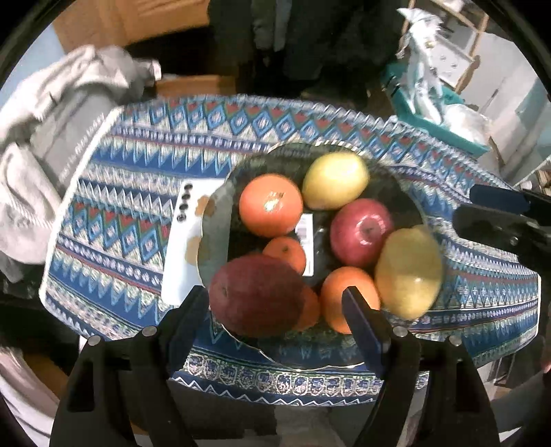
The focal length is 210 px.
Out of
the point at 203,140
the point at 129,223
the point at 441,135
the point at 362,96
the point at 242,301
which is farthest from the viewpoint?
the point at 362,96

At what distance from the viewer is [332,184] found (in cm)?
20.5

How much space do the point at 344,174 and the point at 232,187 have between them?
12.8 cm

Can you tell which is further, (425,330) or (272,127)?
(272,127)

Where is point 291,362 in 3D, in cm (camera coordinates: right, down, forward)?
(1.5, 11.0, 15.3)

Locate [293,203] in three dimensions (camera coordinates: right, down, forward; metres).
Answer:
(0.019, -0.028, 0.207)

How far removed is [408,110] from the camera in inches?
14.06

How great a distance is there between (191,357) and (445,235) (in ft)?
1.15

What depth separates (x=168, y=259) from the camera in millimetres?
222

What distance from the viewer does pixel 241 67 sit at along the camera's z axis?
1.744 ft

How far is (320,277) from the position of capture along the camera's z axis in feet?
0.75

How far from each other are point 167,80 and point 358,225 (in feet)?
2.67

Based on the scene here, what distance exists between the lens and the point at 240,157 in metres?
0.28

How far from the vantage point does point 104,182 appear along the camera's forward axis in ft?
0.81

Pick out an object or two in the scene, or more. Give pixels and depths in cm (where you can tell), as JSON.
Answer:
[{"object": "dark glass bowl", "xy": [214, 220]}, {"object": "teal box", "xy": [437, 113], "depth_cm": 38.4}, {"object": "dark red apple", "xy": [257, 296], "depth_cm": 13.8}, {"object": "white phone", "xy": [183, 241], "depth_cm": 23.1}, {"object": "yellow pear", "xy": [336, 181], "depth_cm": 20.3}]

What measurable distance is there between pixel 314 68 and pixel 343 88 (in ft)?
1.02

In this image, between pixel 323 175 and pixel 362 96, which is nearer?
pixel 323 175

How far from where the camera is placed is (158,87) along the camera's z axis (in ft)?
1.87
